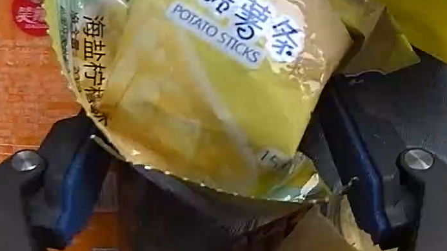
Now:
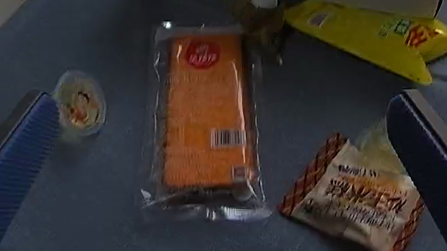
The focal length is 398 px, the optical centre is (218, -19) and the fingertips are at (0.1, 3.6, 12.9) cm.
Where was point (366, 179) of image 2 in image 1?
out of view
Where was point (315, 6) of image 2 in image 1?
out of view
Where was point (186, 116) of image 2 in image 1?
[0, 137]
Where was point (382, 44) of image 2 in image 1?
out of view
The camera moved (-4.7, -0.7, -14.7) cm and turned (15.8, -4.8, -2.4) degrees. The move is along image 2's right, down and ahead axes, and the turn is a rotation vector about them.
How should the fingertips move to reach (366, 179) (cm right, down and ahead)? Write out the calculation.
Same point in image 1: out of view, so can't triangulate
Estimated depth ≈ 19.6 cm
Right of the camera ≈ 8.5 cm
Down from the camera ≈ 11.4 cm
From the fingertips = (right, down, depth) - fingertips = (8.5, 11.4, 19.6) - (0.1, 3.6, 12.9) = (8.4, 7.8, 6.7) cm
Would the fingertips close on that exact spot? no
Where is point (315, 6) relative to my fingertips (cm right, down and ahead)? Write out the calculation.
Same point in image 1: out of view, so can't triangulate
Estimated depth ≈ 31.8 cm
Right of the camera = (x - centre x) · depth / focal length = (315 - 218) · 31.8 / 398 = 7.8 cm
Down from the camera = (y - centre y) · depth / focal length = (6 - (-19)) · 31.8 / 398 = 2.0 cm
From the fingertips = (right, down, depth) - fingertips = (7.8, 2.0, 31.8) - (0.1, 3.6, 12.9) = (7.7, -1.6, 18.9) cm
Would the fingertips close on that exact spot? no
